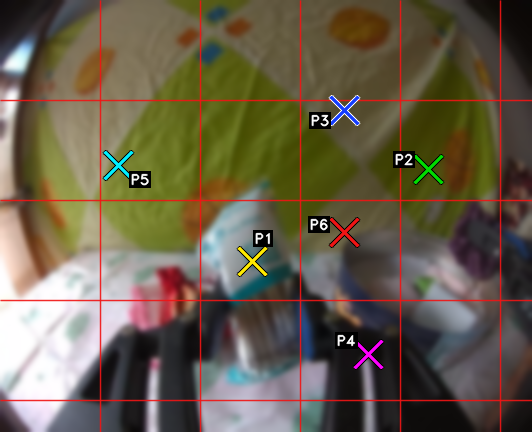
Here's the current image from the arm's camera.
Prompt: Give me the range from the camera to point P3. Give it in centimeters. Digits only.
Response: 27.2

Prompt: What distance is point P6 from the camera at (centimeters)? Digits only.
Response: 38.3

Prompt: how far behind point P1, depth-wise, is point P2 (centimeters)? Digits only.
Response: 20.9

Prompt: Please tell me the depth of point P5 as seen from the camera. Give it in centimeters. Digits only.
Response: 31.3

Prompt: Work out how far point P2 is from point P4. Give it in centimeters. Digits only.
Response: 44.1

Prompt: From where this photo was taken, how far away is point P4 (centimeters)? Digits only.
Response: 6.3

